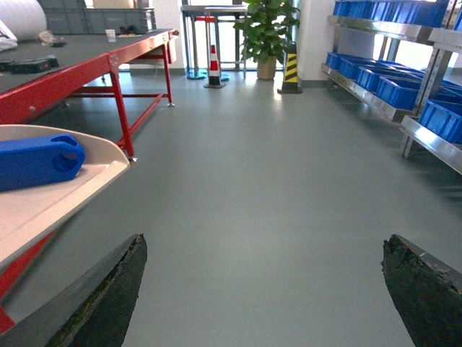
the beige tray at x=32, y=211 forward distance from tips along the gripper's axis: 14.3 cm
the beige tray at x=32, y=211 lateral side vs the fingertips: left
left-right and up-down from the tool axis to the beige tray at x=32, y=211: left: 21.0 cm, down: 9.7 cm
